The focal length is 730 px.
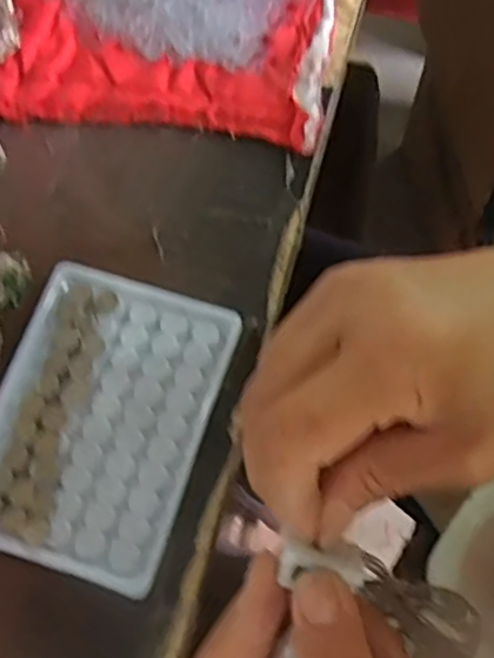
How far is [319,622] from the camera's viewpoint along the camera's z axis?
0.741ft

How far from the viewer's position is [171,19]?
15.68 inches

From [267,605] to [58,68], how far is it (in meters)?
0.304

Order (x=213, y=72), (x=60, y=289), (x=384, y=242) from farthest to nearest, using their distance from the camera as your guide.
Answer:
(x=384, y=242) > (x=213, y=72) > (x=60, y=289)

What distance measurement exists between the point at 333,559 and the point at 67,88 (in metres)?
0.288

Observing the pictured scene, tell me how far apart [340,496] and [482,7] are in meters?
0.764

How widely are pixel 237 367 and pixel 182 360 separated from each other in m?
0.026

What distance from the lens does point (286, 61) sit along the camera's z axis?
1.295 ft

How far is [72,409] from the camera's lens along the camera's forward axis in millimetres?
337

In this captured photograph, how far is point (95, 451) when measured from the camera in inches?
13.10

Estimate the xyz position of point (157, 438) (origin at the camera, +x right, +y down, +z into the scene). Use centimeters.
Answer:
(-4.1, 5.0, 33.4)

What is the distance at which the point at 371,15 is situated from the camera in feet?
3.964

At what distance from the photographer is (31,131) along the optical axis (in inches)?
15.45

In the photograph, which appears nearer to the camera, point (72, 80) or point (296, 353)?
point (296, 353)

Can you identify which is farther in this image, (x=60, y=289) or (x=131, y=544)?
(x=60, y=289)

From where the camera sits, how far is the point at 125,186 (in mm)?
380

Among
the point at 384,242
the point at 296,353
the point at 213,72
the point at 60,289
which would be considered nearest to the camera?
the point at 296,353

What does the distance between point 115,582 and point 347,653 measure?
12.4 cm

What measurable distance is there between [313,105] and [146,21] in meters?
0.105

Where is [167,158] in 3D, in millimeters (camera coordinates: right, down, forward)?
(-42, -91, 384)

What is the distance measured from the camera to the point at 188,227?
1.222 feet

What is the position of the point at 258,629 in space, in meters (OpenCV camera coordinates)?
(0.004, 0.094, 0.233)
